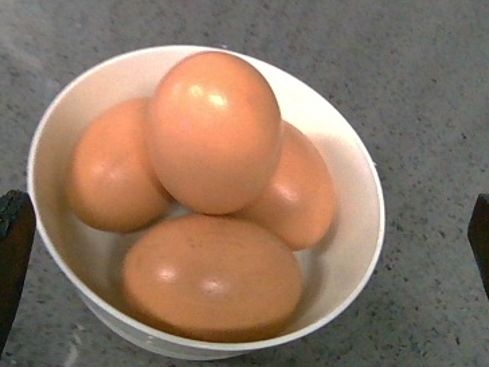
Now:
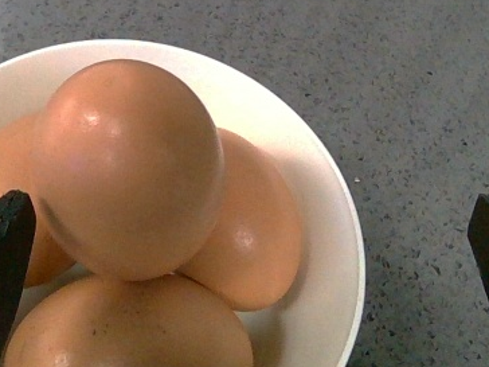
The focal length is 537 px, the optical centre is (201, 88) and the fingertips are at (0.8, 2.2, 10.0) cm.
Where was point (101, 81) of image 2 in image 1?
[201, 66]
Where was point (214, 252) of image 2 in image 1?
[272, 203]
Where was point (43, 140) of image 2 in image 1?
[159, 109]
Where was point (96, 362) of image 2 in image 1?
[194, 265]
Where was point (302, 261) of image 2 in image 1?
[335, 215]
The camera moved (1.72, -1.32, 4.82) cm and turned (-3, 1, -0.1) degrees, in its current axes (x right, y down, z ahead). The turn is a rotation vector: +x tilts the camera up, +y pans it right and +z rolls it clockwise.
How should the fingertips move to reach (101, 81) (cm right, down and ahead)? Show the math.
Same point in image 1: (201, 66)
Lens distortion: small
Corrected for the turn = (201, 66) rotated by (3, -1, 0.1) degrees = (192, 38)
Disparity in x = 192 - 101 = 91 px
Pixels from centre = 192 - 201 = -9 px
Depth = (focal length * move right - pixels from centre * move ahead) / disparity = (537 * 1.72 - (-9) * 4.82) / 91 = (923.64 - (-43.38)) / 91 = 967.02 / 91 = 10.6 cm
Right of the camera = (x - centre x) * depth / focal length = (101 - 201) * 10.6 / 537 = -2.0 cm
Down from the camera = (y - centre y) * depth / focal length = (81 - 88) * 10.6 / 537 = -0.1 cm
From the fingertips = (right, down, depth) - fingertips = (-2.0, -0.1, 10.6) - (0.8, 2.2, 10.0) = (-2.8, -2.3, 0.6) cm
Would the fingertips close on that exact spot? no
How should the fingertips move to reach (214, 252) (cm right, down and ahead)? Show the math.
Same point in image 1: (272, 203)
Lens distortion: small
Corrected for the turn = (272, 203) rotated by (3, -1, 0.1) degrees = (262, 174)
Disparity in y = 174 - 252 = -78 px
Pixels from centre = 174 - 88 = 86 px
Depth = (focal length * move down - pixels from centre * move ahead) / disparity = (537 * (-1.32) - 86 * 4.82) / (-78) = (-708.84 - 414.52) / (-78) = -1123.36 / (-78) = 14.4 cm
Right of the camera = (x - centre x) * depth / focal length = (214 - 201) * 14.4 / 537 = 0.3 cm
Down from the camera = (y - centre y) * depth / focal length = (252 - 88) * 14.4 / 537 = 4.4 cm
From the fingertips = (right, down, depth) - fingertips = (0.3, 4.4, 14.4) - (0.8, 2.2, 10.0) = (-0.5, 2.2, 4.4) cm
Would the fingertips close on that exact spot? no
